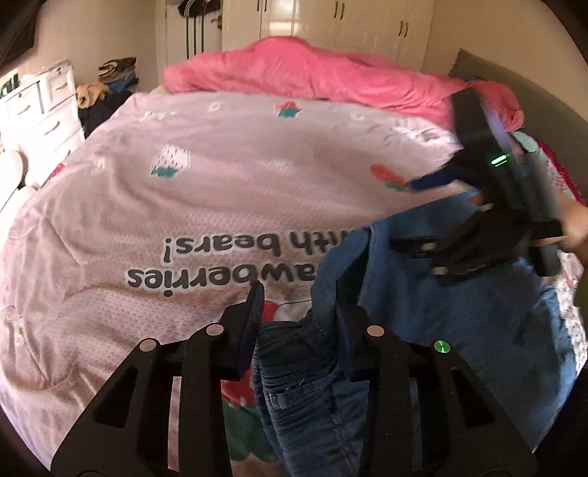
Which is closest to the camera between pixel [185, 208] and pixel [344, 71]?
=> pixel [185, 208]
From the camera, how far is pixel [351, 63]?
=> around 57.1 centimeters
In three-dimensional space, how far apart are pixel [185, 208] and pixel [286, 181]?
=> around 11.5 centimeters
